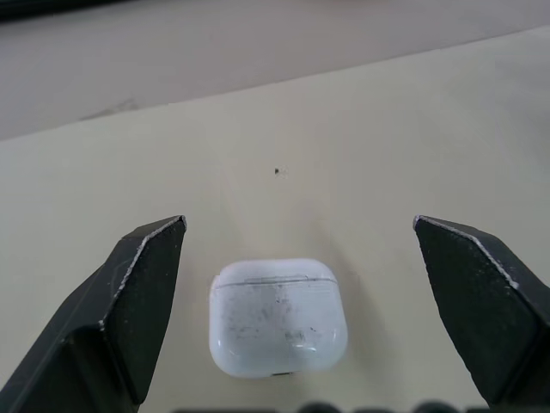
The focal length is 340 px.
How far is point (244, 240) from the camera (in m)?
0.159
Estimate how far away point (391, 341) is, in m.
0.132
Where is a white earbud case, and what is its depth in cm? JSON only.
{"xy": [278, 316], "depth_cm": 12.9}
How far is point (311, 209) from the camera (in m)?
0.179
